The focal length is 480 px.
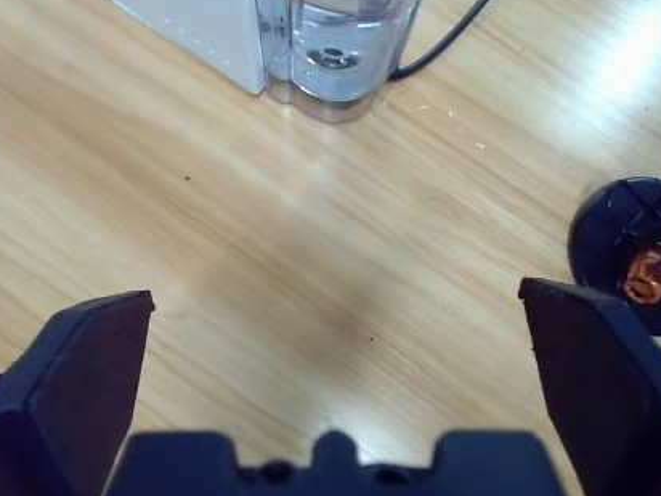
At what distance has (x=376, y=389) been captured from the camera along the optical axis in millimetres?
293

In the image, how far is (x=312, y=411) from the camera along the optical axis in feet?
0.94

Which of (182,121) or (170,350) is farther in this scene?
(182,121)

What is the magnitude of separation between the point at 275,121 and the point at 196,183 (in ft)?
0.23

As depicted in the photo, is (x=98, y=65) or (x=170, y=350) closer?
(x=170, y=350)

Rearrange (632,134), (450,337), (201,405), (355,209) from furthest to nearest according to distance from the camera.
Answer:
(632,134)
(355,209)
(450,337)
(201,405)

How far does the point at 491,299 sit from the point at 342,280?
3.96 inches

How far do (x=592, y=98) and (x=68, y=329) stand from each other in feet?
1.27

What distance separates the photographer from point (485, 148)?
1.144 feet

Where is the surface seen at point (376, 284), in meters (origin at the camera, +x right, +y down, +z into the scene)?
(0.030, 0.024, 0.314)

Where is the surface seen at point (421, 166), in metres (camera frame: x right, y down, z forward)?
(0.063, -0.056, 0.341)

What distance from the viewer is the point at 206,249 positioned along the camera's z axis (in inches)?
12.32

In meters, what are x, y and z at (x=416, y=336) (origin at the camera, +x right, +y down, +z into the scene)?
(0.056, 0.057, 0.305)

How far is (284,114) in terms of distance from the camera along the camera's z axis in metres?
0.34

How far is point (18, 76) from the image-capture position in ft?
1.12

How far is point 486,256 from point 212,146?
0.654ft

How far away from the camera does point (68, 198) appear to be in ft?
1.04

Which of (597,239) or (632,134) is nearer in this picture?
(597,239)

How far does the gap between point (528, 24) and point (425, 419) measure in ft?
0.98

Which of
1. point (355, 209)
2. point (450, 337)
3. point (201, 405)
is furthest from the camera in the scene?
point (355, 209)

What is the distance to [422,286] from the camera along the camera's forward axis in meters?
0.32

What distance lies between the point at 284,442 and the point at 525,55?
32.3 centimetres

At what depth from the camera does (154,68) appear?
34.9cm
